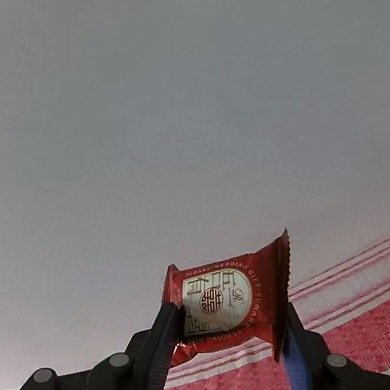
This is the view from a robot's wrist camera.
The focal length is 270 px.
(1) What's nearer the camera in this picture, the spot at (157, 289) or the red snack packet at (231, 301)?
Solution: the red snack packet at (231, 301)
(2) Say the depth of the spot at (62, 160).
Solution: ~23.4 cm
(3) Distance of the spot at (105, 121) from the lens?
Solution: ~22.5 cm
